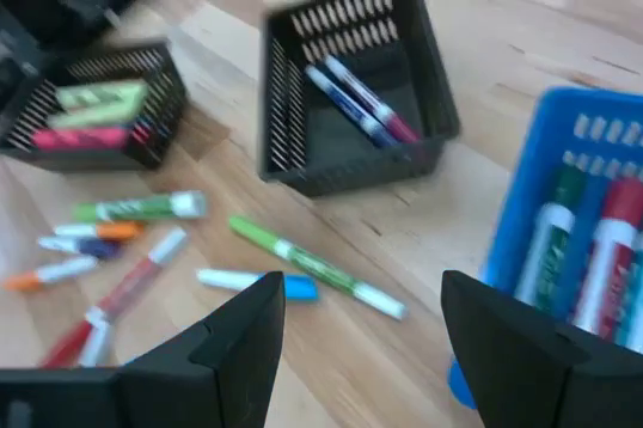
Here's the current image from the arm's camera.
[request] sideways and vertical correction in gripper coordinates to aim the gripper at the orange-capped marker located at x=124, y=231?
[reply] left by 16.7 centimeters, down by 5.8 centimeters
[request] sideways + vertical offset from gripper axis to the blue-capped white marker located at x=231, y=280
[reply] left by 7.3 centimeters, down by 7.0 centimeters
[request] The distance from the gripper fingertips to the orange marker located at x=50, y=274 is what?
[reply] 29.9 centimeters
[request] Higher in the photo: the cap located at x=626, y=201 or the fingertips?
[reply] the cap located at x=626, y=201
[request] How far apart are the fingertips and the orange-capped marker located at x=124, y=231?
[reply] 25.1 centimeters
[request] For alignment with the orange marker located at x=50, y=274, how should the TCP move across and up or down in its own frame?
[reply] left by 22.8 centimeters, down by 9.1 centimeters
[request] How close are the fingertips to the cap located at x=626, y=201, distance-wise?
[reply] 16.2 centimeters
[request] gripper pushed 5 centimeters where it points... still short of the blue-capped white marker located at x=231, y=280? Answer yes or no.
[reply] yes
